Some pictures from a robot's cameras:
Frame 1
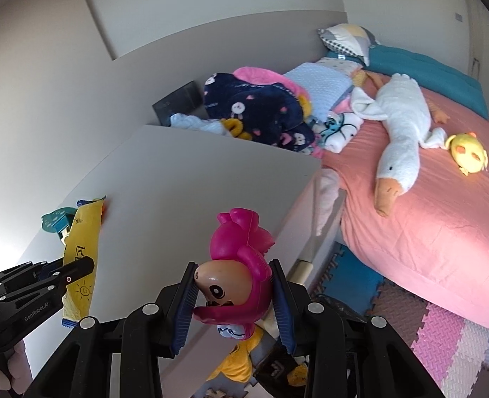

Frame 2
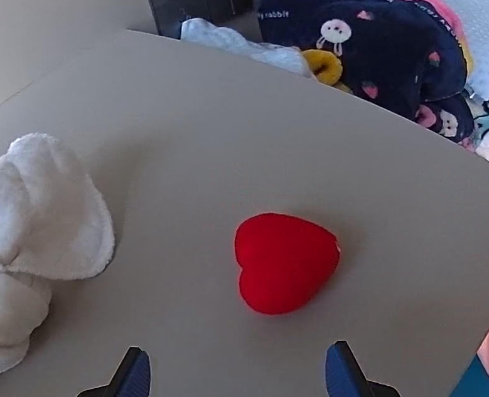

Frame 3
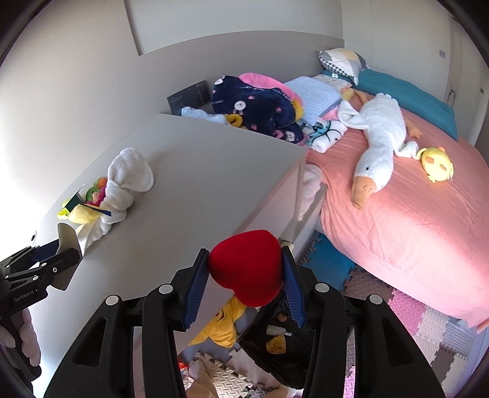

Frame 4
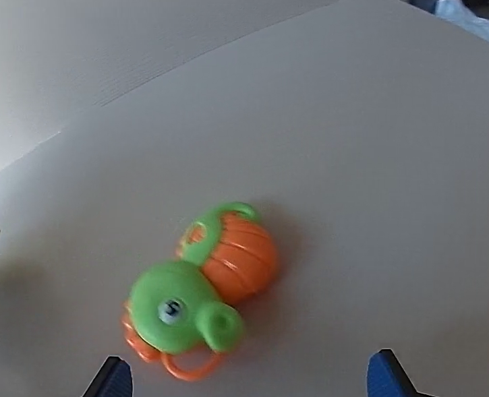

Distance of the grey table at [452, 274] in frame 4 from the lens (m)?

0.152

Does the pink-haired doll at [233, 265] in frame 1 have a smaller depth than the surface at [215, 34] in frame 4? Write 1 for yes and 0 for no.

1

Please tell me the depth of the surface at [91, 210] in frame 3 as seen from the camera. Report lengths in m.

0.196

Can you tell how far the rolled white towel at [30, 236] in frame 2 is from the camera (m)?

0.165

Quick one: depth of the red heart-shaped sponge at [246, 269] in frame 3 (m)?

0.104

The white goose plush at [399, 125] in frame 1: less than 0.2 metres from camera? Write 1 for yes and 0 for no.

0

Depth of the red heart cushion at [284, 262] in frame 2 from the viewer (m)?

0.157

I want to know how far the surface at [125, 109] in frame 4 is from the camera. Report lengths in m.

0.300

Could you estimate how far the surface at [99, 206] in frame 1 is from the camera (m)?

0.201

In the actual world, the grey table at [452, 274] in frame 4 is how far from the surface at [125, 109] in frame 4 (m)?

0.249

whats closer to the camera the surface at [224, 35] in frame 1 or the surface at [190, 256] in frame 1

surface at [190, 256] in frame 1

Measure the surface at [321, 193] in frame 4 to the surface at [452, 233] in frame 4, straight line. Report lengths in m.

0.065

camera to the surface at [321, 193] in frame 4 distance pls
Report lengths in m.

0.198

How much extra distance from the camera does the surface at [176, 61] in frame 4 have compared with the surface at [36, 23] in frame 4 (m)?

0.070

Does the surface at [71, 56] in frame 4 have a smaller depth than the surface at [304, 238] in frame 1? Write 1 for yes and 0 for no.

1

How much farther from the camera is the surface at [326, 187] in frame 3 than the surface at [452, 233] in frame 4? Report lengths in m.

0.480

